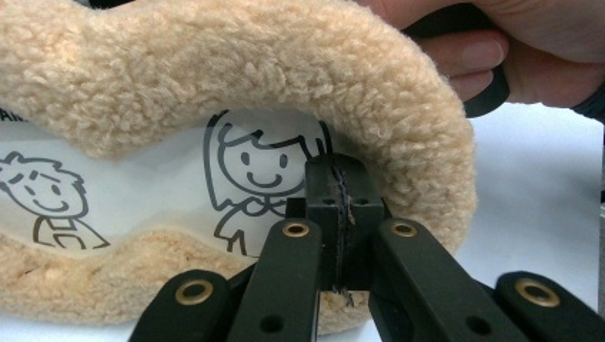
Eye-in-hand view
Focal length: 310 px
**Question:** Point x=96, y=73 — depth? Roughly is fine.
**Answer:** Close to 4 in.

**Question:** For point x=160, y=54 and point x=24, y=275, whose distance to the camera is larger?
**Answer:** I'd go with point x=24, y=275.

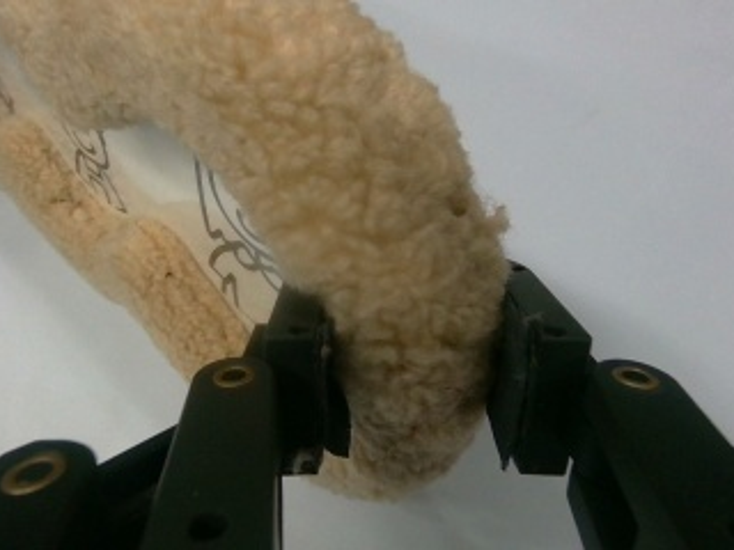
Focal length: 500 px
**Question:** Point x=397, y=519 — depth? Roughly is fine.
**Answer:** Close to 6 in.

**Question:** For point x=455, y=85 and point x=262, y=431, whose distance to the camera is larger?
**Answer:** I'd go with point x=455, y=85.

